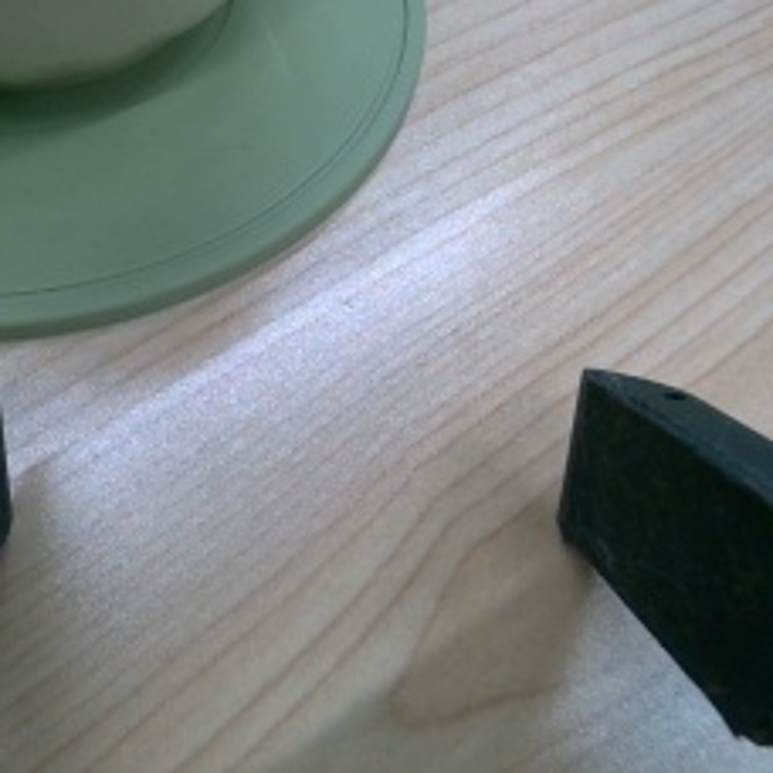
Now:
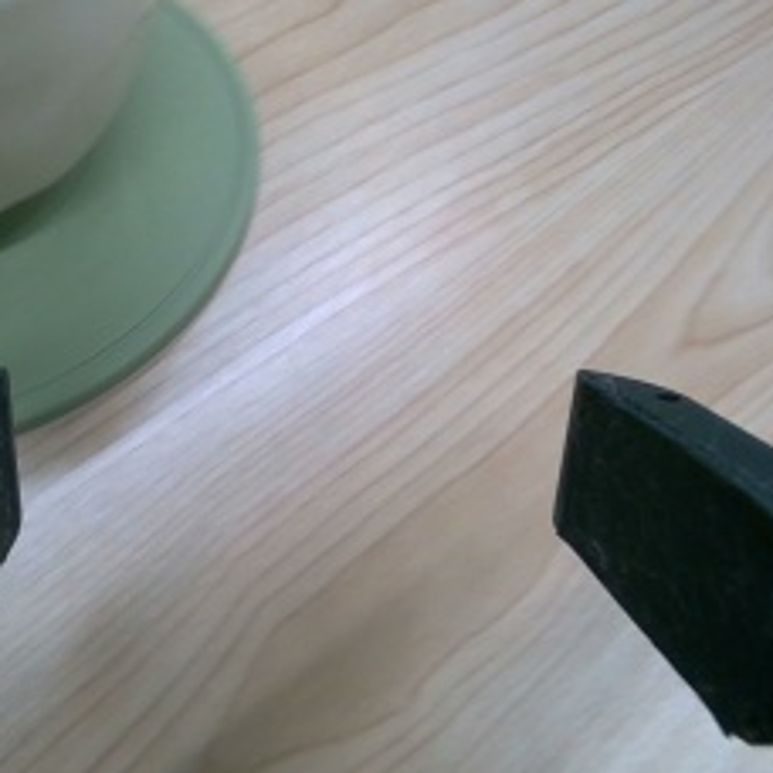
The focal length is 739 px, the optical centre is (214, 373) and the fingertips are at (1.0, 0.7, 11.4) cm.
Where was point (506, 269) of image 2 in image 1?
[729, 152]
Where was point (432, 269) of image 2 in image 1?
[634, 151]
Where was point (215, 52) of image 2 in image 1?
out of view
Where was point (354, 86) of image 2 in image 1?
out of view
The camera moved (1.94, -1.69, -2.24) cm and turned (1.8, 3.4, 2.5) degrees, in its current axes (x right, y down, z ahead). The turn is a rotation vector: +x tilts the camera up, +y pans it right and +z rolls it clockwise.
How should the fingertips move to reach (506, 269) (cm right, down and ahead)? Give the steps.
In image 1: (729, 152)
Lens distortion: small
Corrected for the turn = (729, 152) rotated by (-1.8, -3.4, -2.5) degrees = (653, 165)
Shift in x = 653 − 506 = 147 px
Pixels from centre = 653 − 214 = 439 px
Depth = (focal length × move right − pixels from centre × move ahead) / shift = (739 × 1.94 − 439 × (-2.24)) / 147 = (1433.66 − (-983.36)) / 147 = 2417.02 / 147 = 16.4 cm
Right of the camera = (x − centre x) × depth / focal length = (506 − 214) × 16.4 / 739 = 6.5 cm
Down from the camera = (y − centre y) × depth / focal length = (269 − 373) × 16.4 / 739 = -2.3 cm
From the fingertips = (right, down, depth) − fingertips = (6.5, -2.3, 16.4) − (1.0, 0.7, 11.4) = (5.5, -3.0, 5.0) cm
Between the fingers? no
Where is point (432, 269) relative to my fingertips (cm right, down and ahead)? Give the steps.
In image 1: (634, 151)
Lens distortion: small
Corrected for the turn = (634, 151) rotated by (-1.8, -3.4, -2.5) degrees = (565, 166)
Shift in x = 565 − 432 = 133 px
Pixels from centre = 565 − 214 = 351 px
Depth = (focal length × move right − pixels from centre × move ahead) / shift = (739 × 1.94 − 351 × (-2.24)) / 133 = (1433.66 − (-786.24)) / 133 = 2219.9 / 133 = 16.7 cm
Right of the camera = (x − centre x) × depth / focal length = (432 − 214) × 16.7 / 739 = 4.9 cm
Down from the camera = (y − centre y) × depth / focal length = (269 − 373) × 16.7 / 739 = -2.4 cm
From the fingertips = (right, down, depth) − fingertips = (4.9, -2.4, 16.7) − (1.0, 0.7, 11.4) = (3.9, -3.1, 5.3) cm
Between the fingers? no
